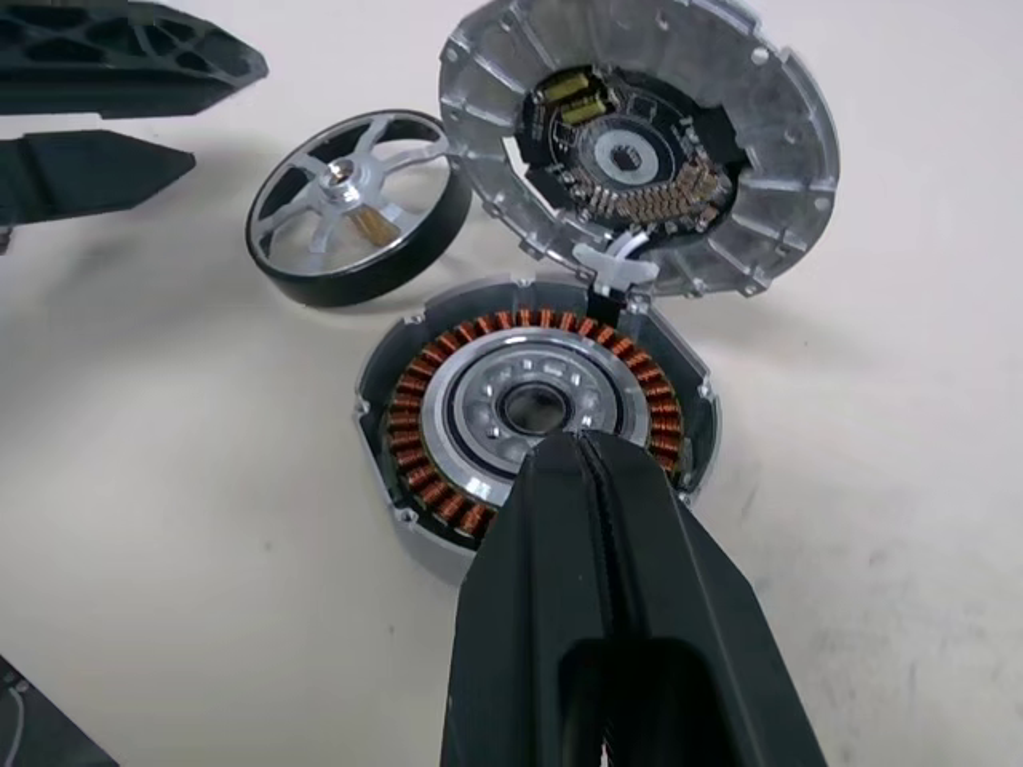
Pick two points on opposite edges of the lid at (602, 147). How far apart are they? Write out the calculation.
Real size ≈ 8.9 cm
Edge pixels: (449, 147), (838, 147)
Size in the image = 838 - 449 = 389 px
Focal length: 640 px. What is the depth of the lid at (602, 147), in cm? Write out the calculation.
Depth = focal length * real size / size in the image = 640 * 8.9 / 389 = 14.6 cm
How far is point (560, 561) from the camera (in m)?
0.065
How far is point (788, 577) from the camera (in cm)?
16.1
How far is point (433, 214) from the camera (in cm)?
20.4
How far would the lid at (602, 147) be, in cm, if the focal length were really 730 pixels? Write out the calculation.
Depth = focal length * real size / size in the image = 730 * 8.9 / 389 = 16.7 cm
